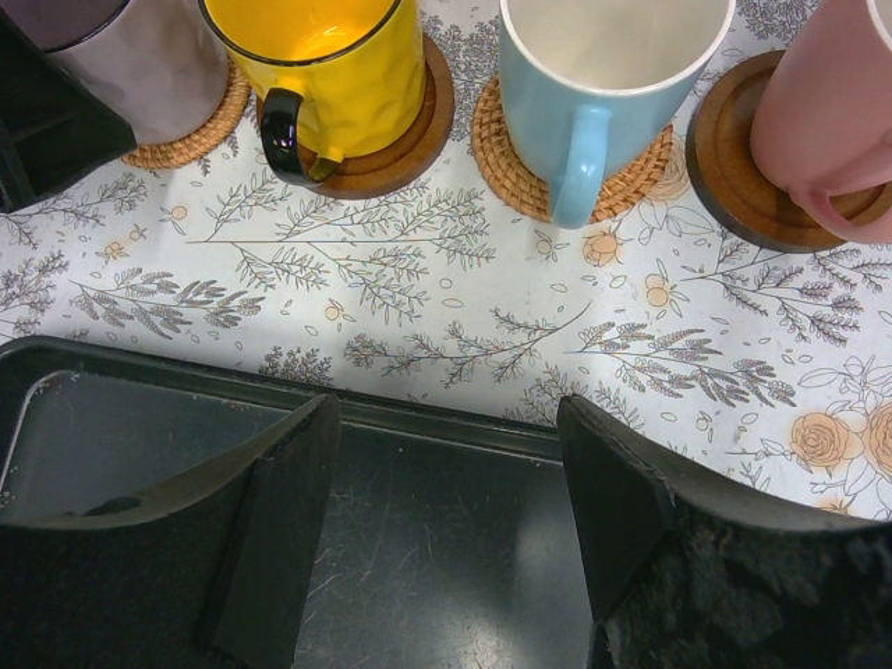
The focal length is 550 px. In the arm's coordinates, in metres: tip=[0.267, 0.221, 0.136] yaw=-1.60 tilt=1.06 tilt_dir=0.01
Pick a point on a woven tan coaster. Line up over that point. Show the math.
Woven tan coaster: pixel (198, 137)
Where the gripper would land: (468, 422)
Gap right in the picture ~ -0.152 m
Gap up in the picture ~ 0.160 m
Picture right, in the arm's axes = (cos(yaw), sin(yaw)) = (cos(-1.60), sin(-1.60)) = (-0.029, -1.000)
Picture up, in the arm's axes = (-sin(yaw), cos(yaw)) = (1.000, -0.029)
Move = gap right * picture right + gap up * picture up = -0.152 * (-0.029, -1.000) + 0.160 * (1.000, -0.029) = (0.164, 0.147) m
Target = tip + move = (0.267, 0.221) + (0.164, 0.147) = (0.431, 0.368) m
Length of the move = sqrt(0.164**2 + 0.147**2) = 0.220 m
Lined up already (within 0.02 m)? 0.220 >= 0.02, so no
